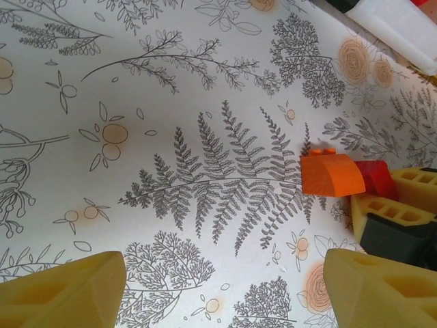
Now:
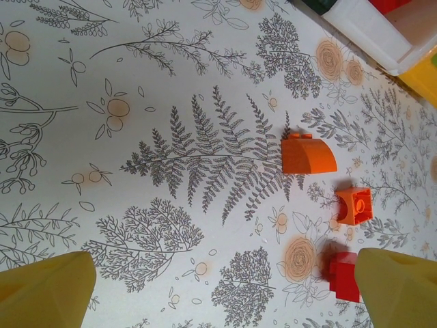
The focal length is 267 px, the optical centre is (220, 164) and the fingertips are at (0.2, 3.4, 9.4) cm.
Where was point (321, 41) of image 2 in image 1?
[345, 41]
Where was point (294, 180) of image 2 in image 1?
[316, 200]
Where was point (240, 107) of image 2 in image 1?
[253, 123]
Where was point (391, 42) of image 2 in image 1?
[427, 39]
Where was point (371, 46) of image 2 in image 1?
[404, 45]
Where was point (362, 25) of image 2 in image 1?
[393, 22]
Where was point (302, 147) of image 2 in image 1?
[324, 164]
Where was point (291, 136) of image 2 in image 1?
[312, 152]
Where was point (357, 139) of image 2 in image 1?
[386, 149]
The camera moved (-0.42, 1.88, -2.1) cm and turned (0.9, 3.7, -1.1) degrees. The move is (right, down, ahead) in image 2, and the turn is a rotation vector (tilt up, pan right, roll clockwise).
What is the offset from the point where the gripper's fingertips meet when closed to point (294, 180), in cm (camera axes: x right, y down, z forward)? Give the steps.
Match in image 1: (316, 200)
Lens distortion: small
Without the rotation = (316, 200) rotated by (-0.9, -3.7, 1.1) degrees = (296, 205)
Parallax in y = 205 − 180 = 25 px
Pixels from centre = 205 − 164 = 41 px
Depth = (focal length × move down − pixels from centre × move ahead) / parallax = (267 × 1.88 − 41 × (-2.1)) / 25 = (501.96 − (-86.1)) / 25 = 588.06 / 25 = 23.5 cm
Right of the camera = (x − centre x) × depth / focal length = (294 − 220) × 23.5 / 267 = 6.5 cm
Down from the camera = (y − centre y) × depth / focal length = (180 − 164) × 23.5 / 267 = 1.4 cm
Offset = (right, down, depth) − fingertips = (6.5, 1.4, 23.5) − (0.2, 3.4, 9.4) = (6.3, -2.0, 14.1) cm
Between the fingers? no
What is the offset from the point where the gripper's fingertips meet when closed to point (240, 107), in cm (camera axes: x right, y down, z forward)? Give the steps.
Match in image 1: (253, 123)
Lens distortion: small
Without the rotation = (253, 123) rotated by (-0.9, -3.7, 1.1) degrees = (236, 128)
Parallax in y = 128 − 107 = 21 px
Pixels from centre = 128 − 164 = -36 px
Depth = (focal length × move down − pixels from centre × move ahead) / parallax = (267 × 1.88 − (-36) × (-2.1)) / 21 = (501.96 − 75.6) / 21 = 426.36 / 21 = 20.3 cm
Right of the camera = (x − centre x) × depth / focal length = (240 − 220) × 20.3 / 267 = 1.5 cm
Down from the camera = (y − centre y) × depth / focal length = (107 − 164) × 20.3 / 267 = -4.3 cm
Offset = (right, down, depth) − fingertips = (1.5, -4.3, 20.3) − (0.2, 3.4, 9.4) = (1.3, -7.7, 10.9) cm
Between the fingers? no
